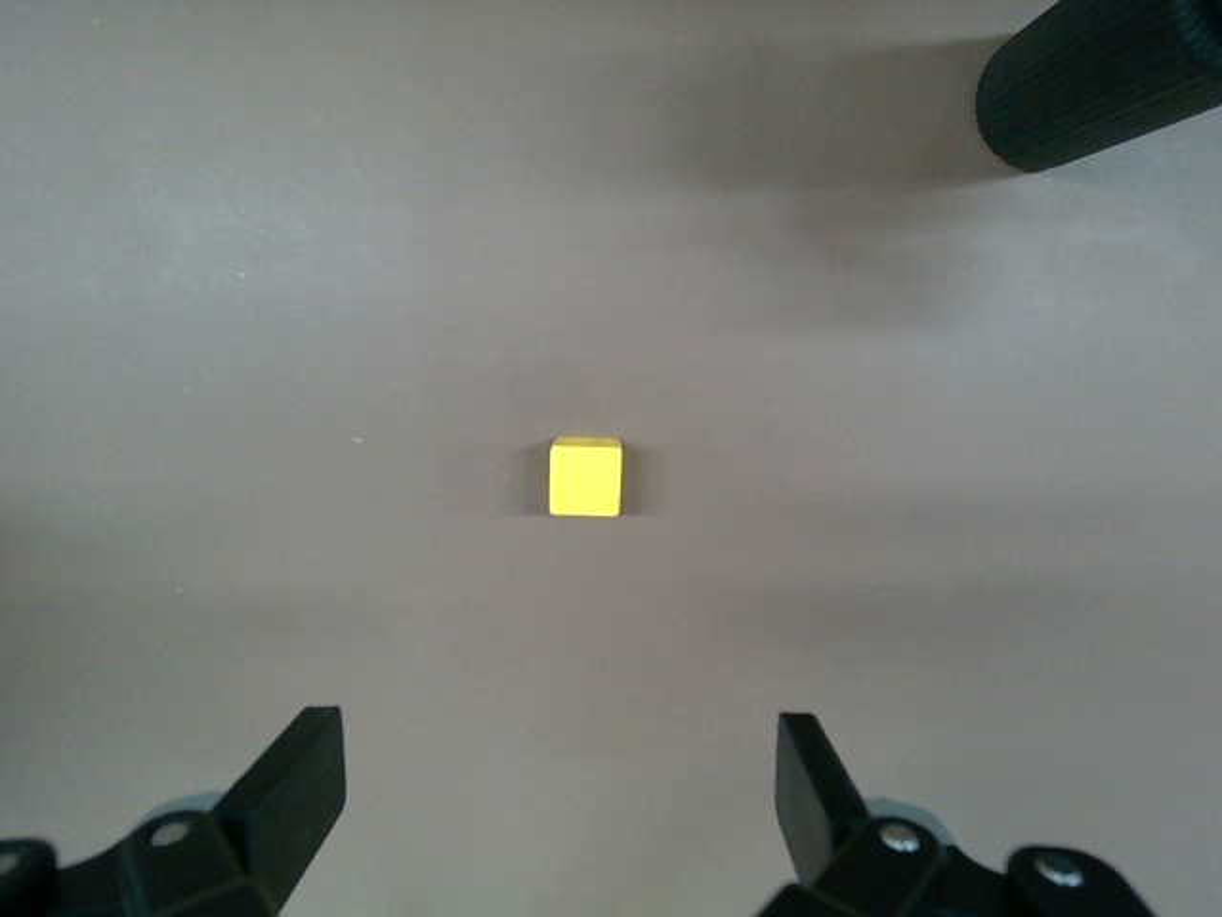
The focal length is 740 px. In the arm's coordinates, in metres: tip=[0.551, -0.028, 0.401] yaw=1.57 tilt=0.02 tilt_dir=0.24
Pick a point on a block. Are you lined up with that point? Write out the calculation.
Block: at (585, 480)
Spot straight below the gripper: (592, 477)
Gap right in the image ≈ -0.005 m
Gap up in the image ≈ -0.001 m
Image right, in the arm's axes = (cos(yaw), sin(yaw)) = (cos(1.57), sin(1.57)) = (0.001, 1.000)
Image up, in the arm's axes = (-sin(yaw), cos(yaw)) = (-1.000, 0.001)
Move = gap right × image right + gap up × image up = -0.005 × (0.001, 1.000) + (-0.001) × (-1.000, 0.001) = (0.001, -0.005) m
Goal = tip + move = (0.551, -0.028) + (0.001, -0.005) = (0.552, -0.033) m
Length of the move = √(0.001² + (-0.005)²) = 0.005 m
Lined up (within 0.02 m)? 0.005 < 0.02, so yes
